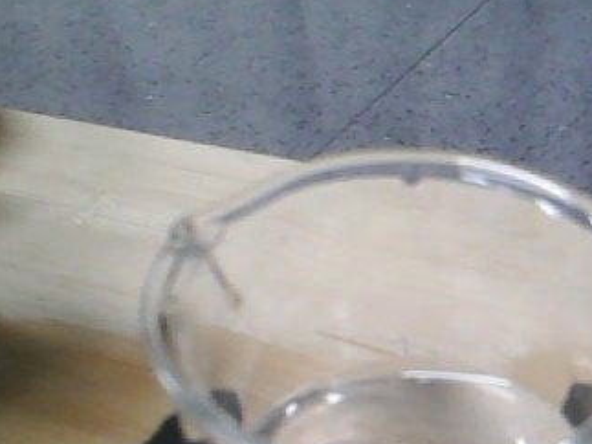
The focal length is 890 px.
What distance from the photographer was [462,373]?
0.375 ft

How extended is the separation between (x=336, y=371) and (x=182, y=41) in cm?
35.2

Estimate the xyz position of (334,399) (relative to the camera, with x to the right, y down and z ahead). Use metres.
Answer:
(0.005, 0.022, 0.114)

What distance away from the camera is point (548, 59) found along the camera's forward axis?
1.229 ft

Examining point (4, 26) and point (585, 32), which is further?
point (4, 26)

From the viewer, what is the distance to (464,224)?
0.136m

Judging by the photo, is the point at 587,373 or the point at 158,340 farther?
the point at 587,373

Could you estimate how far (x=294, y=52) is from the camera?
0.417 m

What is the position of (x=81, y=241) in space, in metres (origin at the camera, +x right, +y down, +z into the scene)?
(-0.059, 0.005, 0.262)

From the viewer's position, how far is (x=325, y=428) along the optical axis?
0.113 metres

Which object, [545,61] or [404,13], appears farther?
[404,13]

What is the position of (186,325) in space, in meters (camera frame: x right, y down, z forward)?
(-0.013, 0.012, 0.108)

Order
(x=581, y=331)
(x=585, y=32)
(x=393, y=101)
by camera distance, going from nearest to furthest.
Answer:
(x=581, y=331), (x=393, y=101), (x=585, y=32)

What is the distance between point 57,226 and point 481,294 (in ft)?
0.575

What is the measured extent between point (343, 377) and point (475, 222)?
36mm

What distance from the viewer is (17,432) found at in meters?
0.199

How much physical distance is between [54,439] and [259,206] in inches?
3.85

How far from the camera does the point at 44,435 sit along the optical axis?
19.7 centimetres

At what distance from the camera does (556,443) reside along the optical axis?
0.117 m

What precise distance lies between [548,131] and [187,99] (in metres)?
0.152

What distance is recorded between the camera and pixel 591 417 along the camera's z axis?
0.333 ft

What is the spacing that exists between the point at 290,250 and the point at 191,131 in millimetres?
243

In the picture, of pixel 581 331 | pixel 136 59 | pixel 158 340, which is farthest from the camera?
pixel 136 59
